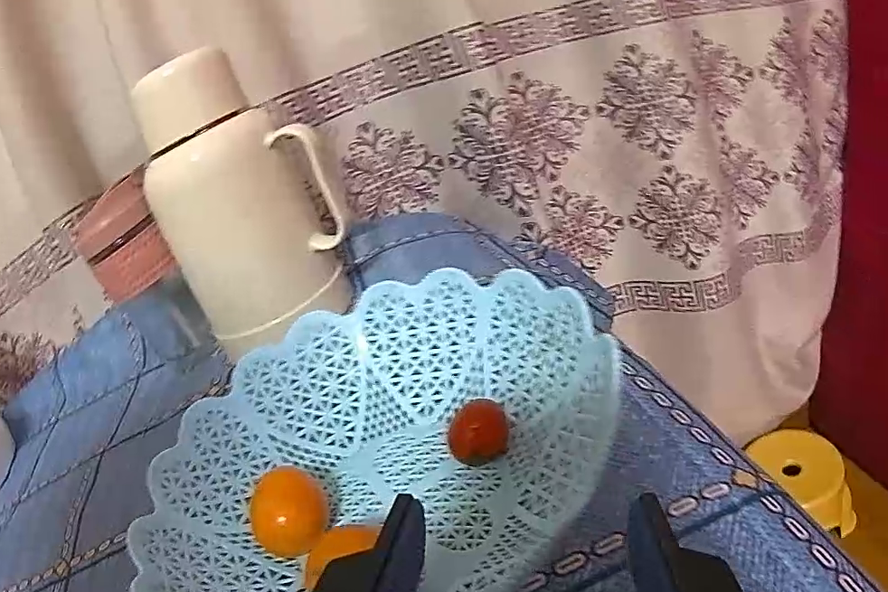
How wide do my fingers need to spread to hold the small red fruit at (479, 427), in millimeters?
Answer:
26 mm
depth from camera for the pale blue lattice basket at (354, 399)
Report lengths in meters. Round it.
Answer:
That's 0.29 m.
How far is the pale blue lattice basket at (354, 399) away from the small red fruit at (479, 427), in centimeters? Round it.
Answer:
I'd say 9 cm.
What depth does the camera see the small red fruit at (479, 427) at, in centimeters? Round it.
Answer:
Somewhere near 23 cm.
